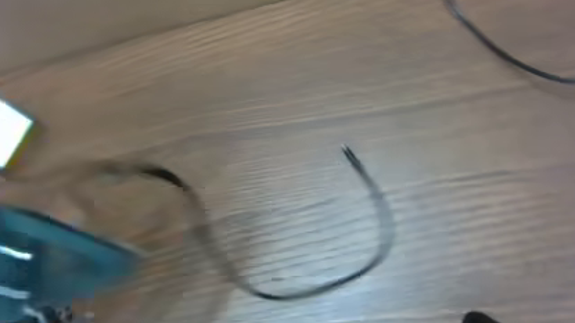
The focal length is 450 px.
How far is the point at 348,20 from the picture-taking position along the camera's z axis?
1.750 feet

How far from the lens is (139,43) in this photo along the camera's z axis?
58.2 centimetres

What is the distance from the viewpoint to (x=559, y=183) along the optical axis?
1.432 ft

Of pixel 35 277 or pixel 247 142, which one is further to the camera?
pixel 247 142

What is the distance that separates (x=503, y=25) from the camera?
1.626ft

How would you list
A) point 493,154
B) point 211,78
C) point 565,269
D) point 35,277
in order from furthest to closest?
point 211,78 > point 493,154 > point 565,269 > point 35,277

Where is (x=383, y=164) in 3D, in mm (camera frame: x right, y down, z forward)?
(99, 3, 473)

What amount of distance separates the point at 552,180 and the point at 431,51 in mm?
179

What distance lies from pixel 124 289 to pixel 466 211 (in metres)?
0.367

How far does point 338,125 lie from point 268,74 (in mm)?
107

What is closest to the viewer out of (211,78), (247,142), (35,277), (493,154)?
(35,277)

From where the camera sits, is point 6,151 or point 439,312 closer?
point 6,151

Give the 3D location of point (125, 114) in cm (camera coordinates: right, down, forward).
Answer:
(-20.2, -5.9, 55.3)

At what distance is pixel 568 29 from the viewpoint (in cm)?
48.0

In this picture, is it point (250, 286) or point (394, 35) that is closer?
point (250, 286)

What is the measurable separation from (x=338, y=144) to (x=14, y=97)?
0.446 metres

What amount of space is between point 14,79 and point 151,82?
0.699 ft

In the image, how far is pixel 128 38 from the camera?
1.924ft

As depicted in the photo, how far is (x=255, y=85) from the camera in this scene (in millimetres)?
530

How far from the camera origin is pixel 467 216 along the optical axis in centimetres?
44.2

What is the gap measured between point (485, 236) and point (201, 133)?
12.59 inches

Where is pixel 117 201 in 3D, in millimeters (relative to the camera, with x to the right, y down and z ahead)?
(-200, 47, 518)

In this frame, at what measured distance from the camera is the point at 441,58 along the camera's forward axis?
0.497 metres
